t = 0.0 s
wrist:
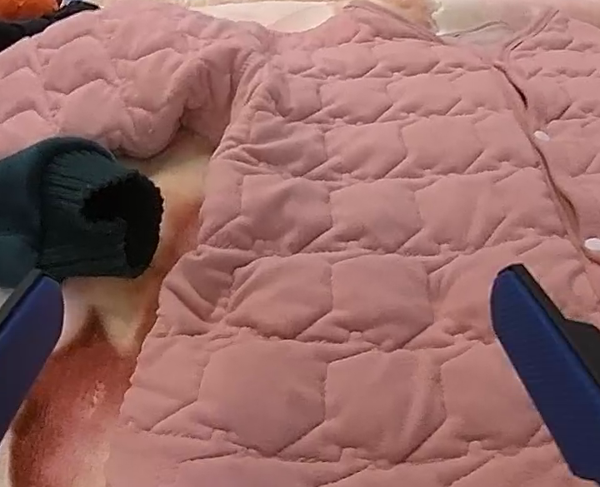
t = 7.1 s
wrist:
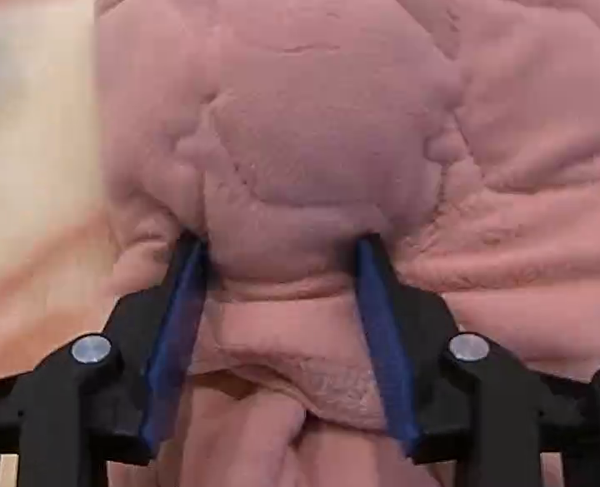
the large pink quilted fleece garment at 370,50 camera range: 10.3 centimeters
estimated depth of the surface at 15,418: 7.0 centimeters
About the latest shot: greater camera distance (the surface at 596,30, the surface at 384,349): the surface at 596,30
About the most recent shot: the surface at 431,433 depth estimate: 7.0 centimeters
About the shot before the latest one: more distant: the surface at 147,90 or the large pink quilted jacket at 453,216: the surface at 147,90
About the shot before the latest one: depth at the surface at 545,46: 38.7 centimeters
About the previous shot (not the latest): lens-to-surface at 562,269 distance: 22.4 centimeters
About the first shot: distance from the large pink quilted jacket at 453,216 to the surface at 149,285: 15.6 centimeters
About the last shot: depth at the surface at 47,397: 6.8 centimeters
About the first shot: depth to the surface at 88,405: 19.7 centimeters
